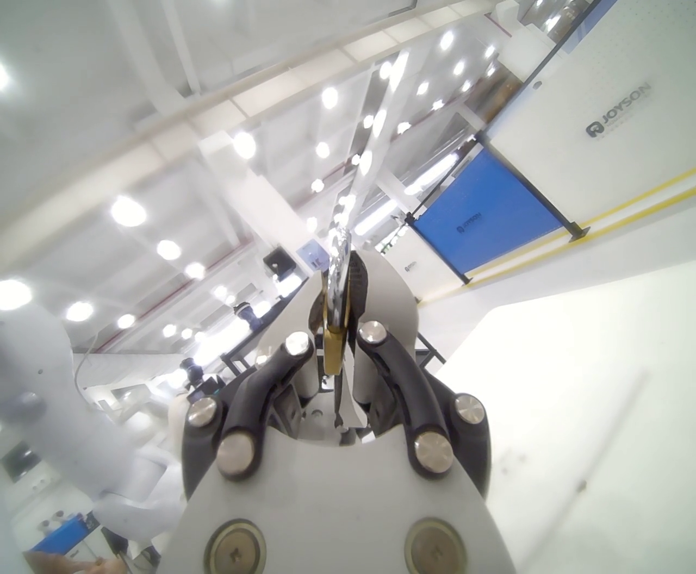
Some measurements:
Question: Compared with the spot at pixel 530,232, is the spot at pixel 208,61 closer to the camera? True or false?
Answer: False

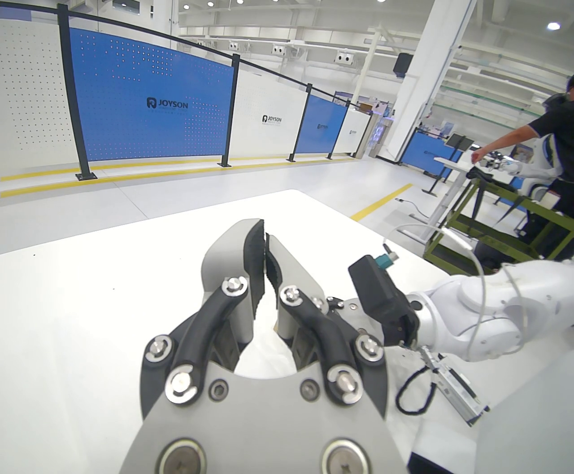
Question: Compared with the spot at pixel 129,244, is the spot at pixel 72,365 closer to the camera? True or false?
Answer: True

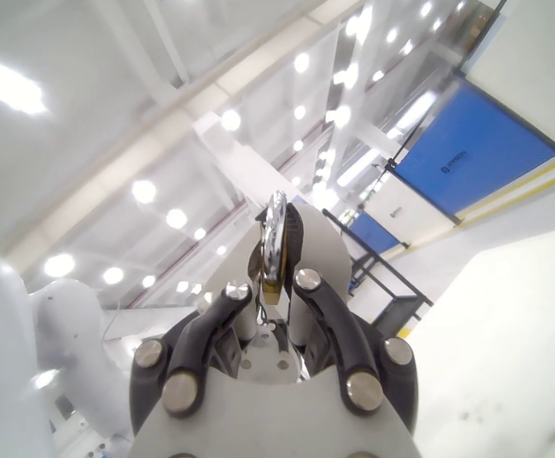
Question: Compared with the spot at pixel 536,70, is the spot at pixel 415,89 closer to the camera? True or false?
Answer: False

